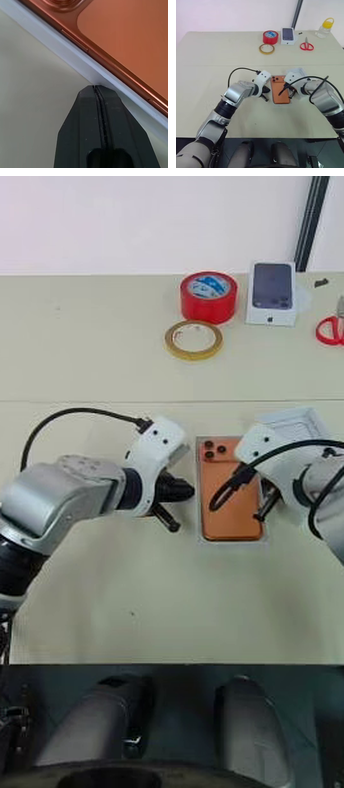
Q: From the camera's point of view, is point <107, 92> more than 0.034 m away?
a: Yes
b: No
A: a
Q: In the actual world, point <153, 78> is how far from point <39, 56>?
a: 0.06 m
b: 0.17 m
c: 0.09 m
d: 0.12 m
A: a
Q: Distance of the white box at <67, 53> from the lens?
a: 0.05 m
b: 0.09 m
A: b
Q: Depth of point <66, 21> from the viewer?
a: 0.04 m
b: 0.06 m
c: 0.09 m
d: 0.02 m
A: c
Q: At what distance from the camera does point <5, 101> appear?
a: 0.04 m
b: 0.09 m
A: b
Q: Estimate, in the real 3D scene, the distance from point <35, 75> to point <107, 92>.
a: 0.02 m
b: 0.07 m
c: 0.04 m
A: c
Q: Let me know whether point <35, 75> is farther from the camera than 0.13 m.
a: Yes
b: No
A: b
